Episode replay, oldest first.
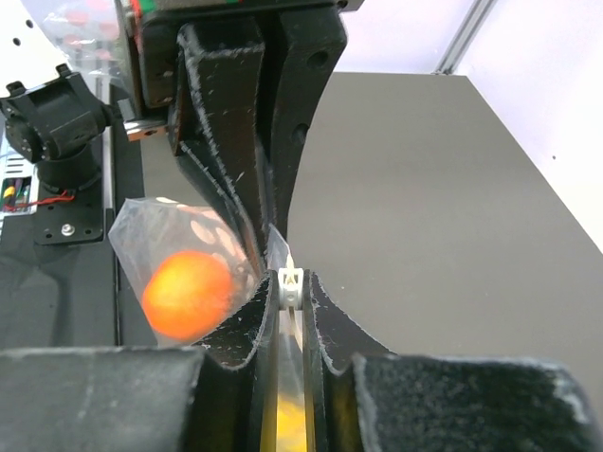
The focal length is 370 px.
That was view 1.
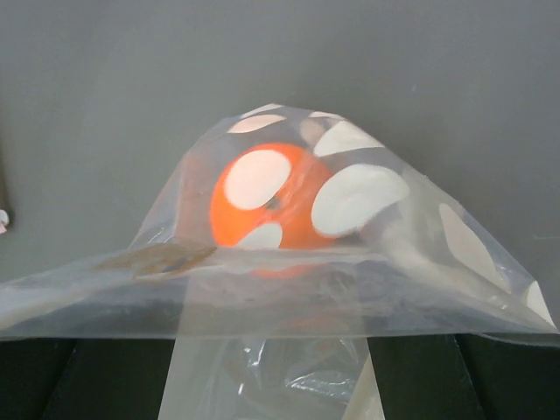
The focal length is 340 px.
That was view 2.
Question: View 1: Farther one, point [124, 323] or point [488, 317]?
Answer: Point [488, 317] lies farther out.

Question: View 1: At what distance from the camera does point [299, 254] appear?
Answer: Point [299, 254] sits about 489 millimetres away.

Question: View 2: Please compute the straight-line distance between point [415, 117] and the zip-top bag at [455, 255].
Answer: Best guess: 87 millimetres.

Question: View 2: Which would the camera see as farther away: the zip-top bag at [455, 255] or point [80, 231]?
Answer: Looks like point [80, 231].

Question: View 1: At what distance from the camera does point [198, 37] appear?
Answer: Its depth is about 100 millimetres.

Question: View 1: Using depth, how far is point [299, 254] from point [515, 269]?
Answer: The distance is about 332 millimetres.

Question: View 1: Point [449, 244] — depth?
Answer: It's 554 millimetres away.

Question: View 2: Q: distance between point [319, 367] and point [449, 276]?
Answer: Around 99 millimetres.

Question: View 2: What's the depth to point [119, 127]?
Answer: Its depth is about 289 millimetres.

